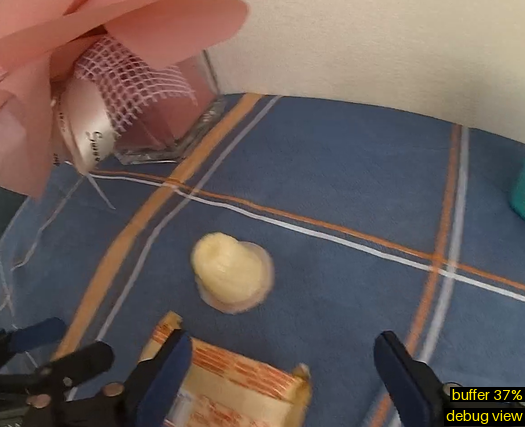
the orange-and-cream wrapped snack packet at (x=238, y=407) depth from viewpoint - 9.3 cm
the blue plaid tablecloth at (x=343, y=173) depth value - 19.9 cm
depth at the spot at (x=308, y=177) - 20.5 cm
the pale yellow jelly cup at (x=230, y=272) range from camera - 14.2 cm
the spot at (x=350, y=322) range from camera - 13.1 cm
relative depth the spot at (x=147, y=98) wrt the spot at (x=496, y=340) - 6.4 cm
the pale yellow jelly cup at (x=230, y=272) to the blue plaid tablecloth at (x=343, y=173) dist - 11.2 cm
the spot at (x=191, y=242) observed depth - 19.8 cm
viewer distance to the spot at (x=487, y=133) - 19.3 cm
